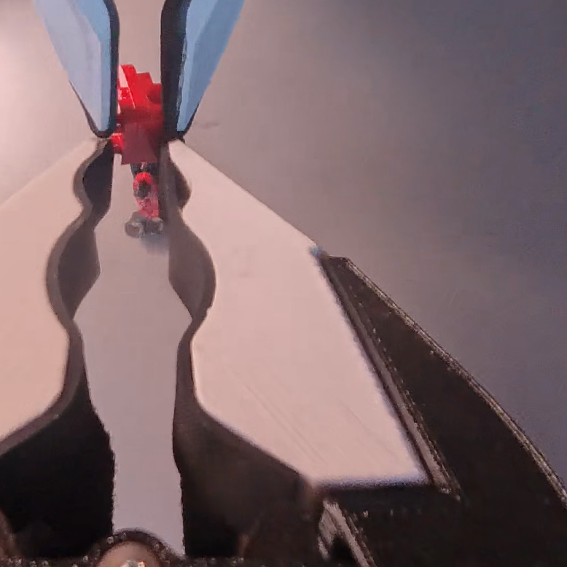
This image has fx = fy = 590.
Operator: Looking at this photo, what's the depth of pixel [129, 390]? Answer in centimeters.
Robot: About 20.2 cm.
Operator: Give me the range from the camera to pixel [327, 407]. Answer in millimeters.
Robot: About 78 mm.
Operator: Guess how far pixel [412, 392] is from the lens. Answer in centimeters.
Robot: About 8.2 cm.
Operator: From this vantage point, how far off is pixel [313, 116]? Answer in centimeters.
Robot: About 21.5 cm.
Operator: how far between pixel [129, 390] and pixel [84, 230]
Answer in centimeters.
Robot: About 11.5 cm.
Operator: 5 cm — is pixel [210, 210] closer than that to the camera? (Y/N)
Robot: N.
